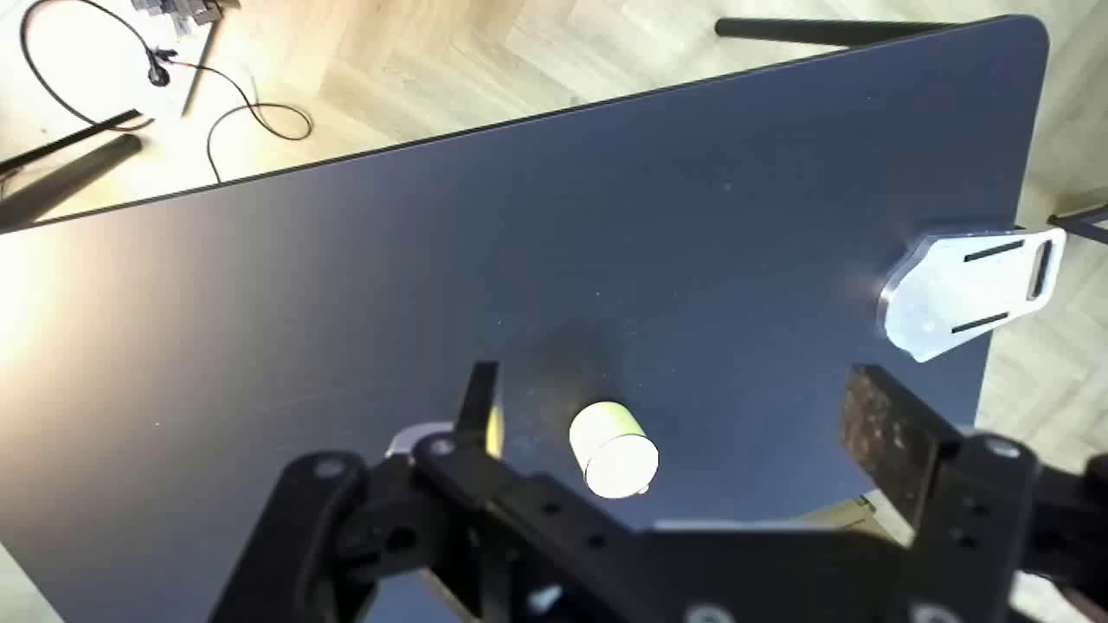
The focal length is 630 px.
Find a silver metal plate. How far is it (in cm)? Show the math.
Location: (971, 282)
Edge pixels: (878, 320), (1065, 235)
Apparent span = sqrt((1065 - 878)**2 + (320 - 235)**2) = 205 px
Actual span ~ 29.4 cm
Depth = focal length * actual span / apparent span = 630 * 29.4 / 205 = 90.4 cm
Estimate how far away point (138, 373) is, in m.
0.646
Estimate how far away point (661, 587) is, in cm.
7.3
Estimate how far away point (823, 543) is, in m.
0.094
